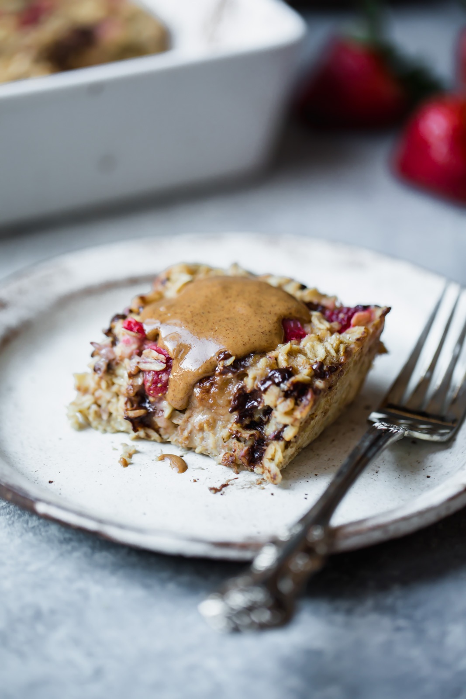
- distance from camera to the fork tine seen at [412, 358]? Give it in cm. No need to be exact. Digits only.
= 34
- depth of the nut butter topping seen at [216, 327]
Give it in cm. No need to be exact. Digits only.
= 31
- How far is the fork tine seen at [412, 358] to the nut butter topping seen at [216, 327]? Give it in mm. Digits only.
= 63
